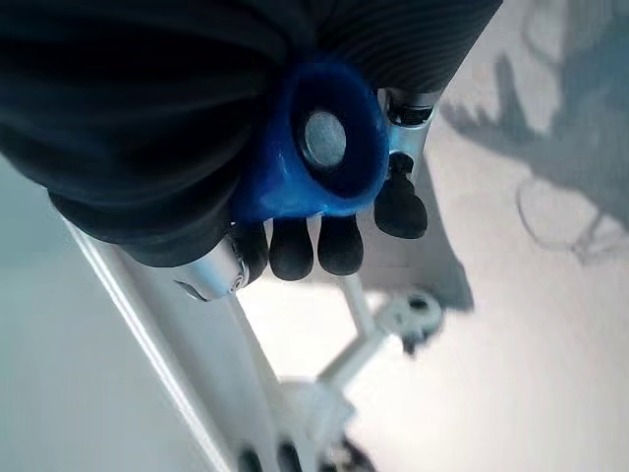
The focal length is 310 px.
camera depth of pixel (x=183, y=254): 78 mm.
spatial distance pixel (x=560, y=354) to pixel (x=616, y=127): 373 mm.
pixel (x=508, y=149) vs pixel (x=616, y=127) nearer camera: Pixel (x=616, y=127).
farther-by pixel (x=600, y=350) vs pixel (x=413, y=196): 360 mm.
